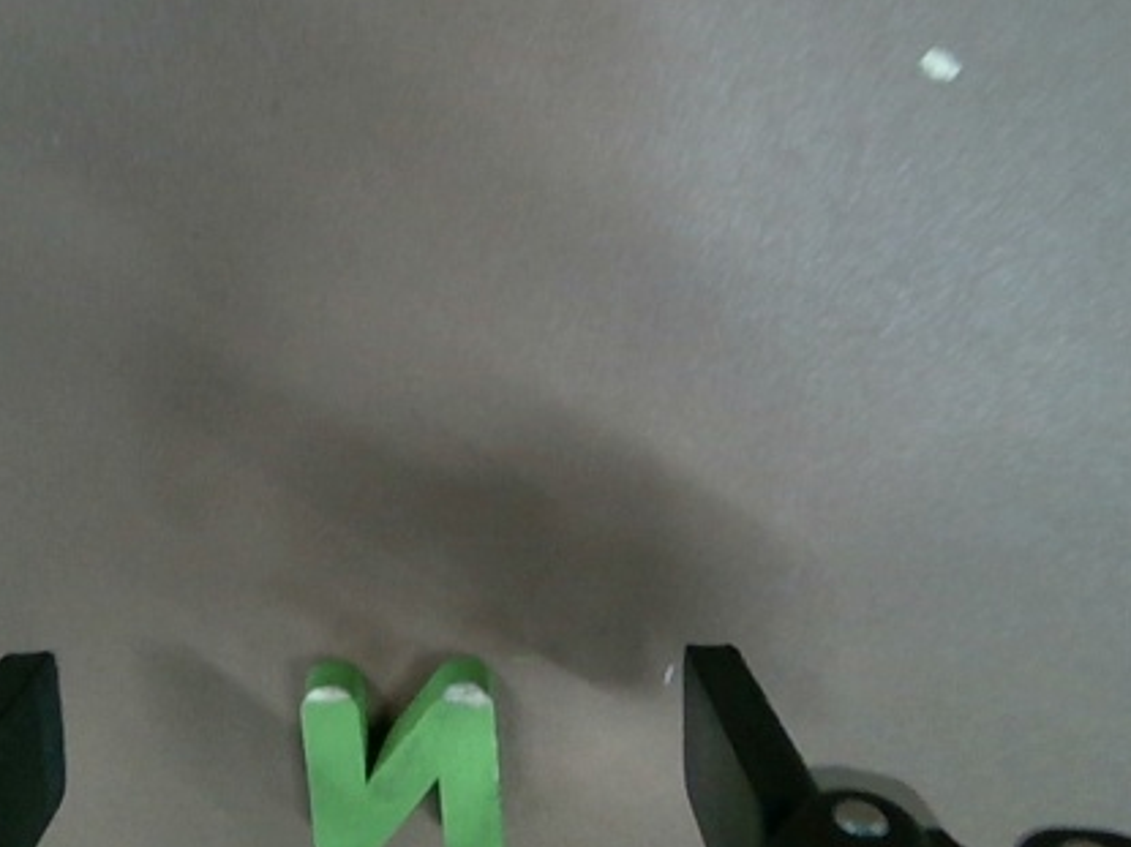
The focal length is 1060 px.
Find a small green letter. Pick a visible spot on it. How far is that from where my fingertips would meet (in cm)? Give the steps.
Where the fingertips would meet: at (373, 668), depth: about 16.4 cm
Small green letter: at (440, 750), depth: about 16.0 cm
Forward = object depth - fingertip depth = 16.0 - 16.4 = -0.4 cm
Right of the fingertips: about 1.0 cm
Down from the fingertips: about 1.1 cm
Straight-line distance = sqrt(forward^2 + right^2 + down^2) = sqrt((-0.4)^2 + 1.0^2 + 1.1^2) = 1.5 cm
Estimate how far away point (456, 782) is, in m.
0.160
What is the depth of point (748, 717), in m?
0.125
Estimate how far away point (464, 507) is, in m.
0.159
